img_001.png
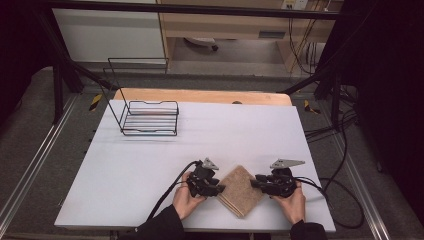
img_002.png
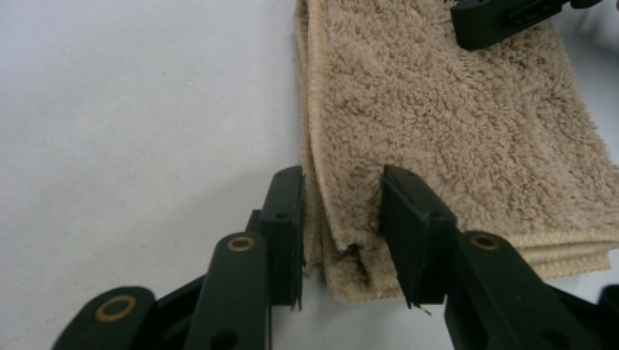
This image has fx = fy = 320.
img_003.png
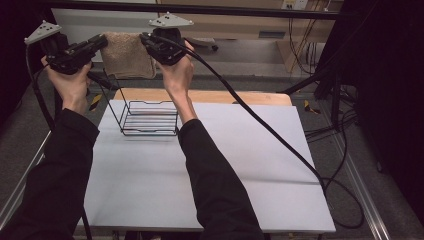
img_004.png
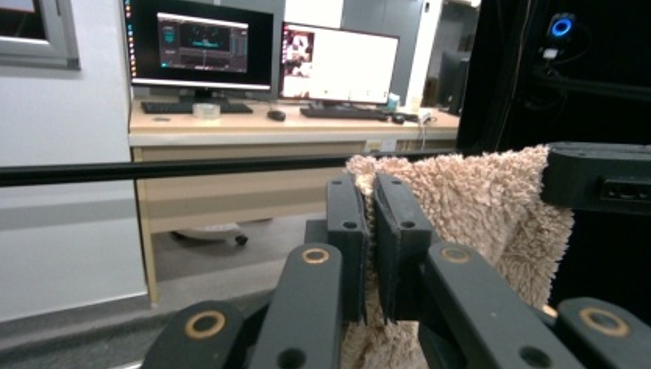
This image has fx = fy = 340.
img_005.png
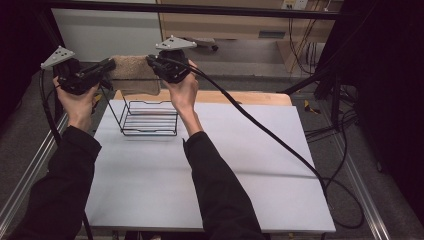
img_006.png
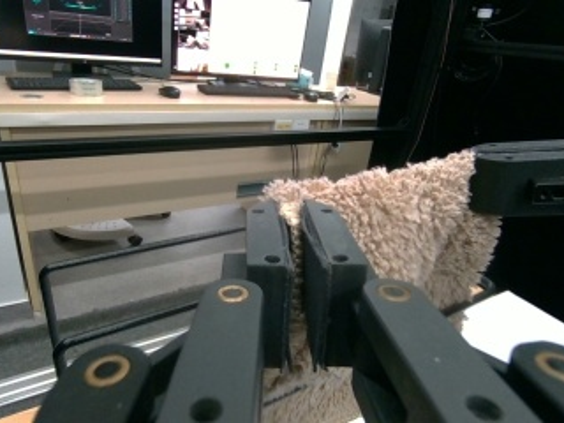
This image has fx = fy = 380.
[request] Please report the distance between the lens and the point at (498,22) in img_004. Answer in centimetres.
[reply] 126.2
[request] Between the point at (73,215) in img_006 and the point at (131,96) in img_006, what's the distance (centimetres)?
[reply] 45.9
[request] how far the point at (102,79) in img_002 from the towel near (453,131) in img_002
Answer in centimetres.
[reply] 12.7
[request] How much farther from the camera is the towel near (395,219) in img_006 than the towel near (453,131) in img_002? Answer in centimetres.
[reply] 4.9
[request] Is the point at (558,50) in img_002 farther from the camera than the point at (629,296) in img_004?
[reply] No
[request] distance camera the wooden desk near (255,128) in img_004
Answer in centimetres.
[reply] 129.7
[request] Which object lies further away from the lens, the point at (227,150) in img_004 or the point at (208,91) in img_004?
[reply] point at (208,91) in img_004
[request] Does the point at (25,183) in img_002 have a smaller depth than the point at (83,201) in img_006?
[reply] Yes
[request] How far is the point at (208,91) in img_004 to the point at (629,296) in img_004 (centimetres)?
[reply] 188.3
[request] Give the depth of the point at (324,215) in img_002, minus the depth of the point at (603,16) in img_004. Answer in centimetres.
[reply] -107.7
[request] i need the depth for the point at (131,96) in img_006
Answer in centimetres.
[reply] 129.0
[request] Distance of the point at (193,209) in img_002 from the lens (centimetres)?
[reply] 10.5
